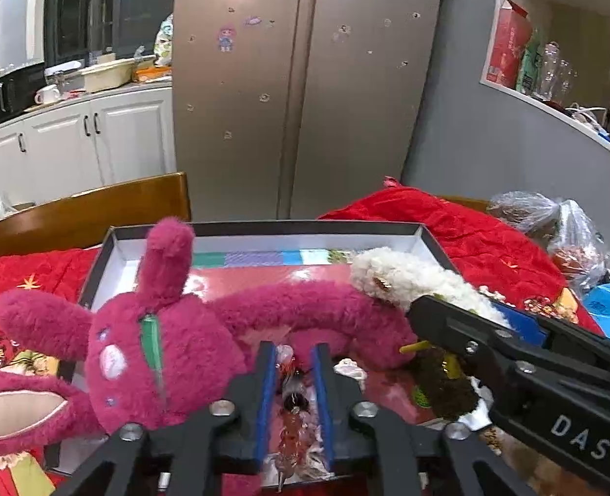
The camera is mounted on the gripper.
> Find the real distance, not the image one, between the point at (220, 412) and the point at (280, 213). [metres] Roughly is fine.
About 1.18 metres.
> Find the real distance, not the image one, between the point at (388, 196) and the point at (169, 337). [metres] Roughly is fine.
About 0.31 metres.
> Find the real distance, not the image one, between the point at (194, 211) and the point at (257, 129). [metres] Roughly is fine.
About 0.41 metres.
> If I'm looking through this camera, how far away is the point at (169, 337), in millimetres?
About 129 millimetres.
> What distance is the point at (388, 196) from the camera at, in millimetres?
About 365 millimetres.
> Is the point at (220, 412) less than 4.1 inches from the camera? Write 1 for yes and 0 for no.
1
